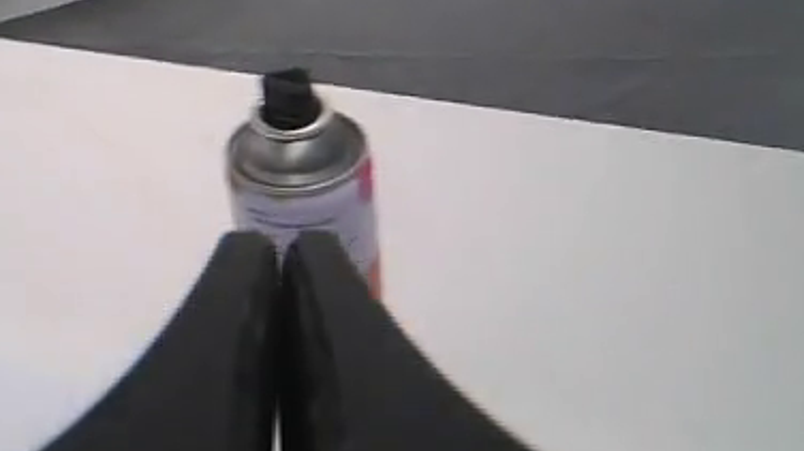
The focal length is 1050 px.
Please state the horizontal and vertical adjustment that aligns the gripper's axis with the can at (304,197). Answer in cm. 1.7 centimeters to the right, then 10.8 centimeters down
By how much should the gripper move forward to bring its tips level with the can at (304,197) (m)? about 0.251 meters
